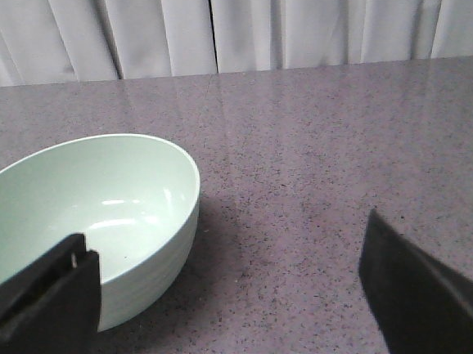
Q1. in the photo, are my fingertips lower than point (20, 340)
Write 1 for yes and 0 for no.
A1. 0

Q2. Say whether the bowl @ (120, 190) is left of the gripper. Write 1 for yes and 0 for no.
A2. 1

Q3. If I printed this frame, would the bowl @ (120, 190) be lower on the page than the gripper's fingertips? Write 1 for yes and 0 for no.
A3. 0

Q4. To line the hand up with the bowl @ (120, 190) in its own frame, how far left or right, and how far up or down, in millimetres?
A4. Left by 108 mm / down by 117 mm

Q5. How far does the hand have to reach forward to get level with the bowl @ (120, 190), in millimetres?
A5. About 279 mm

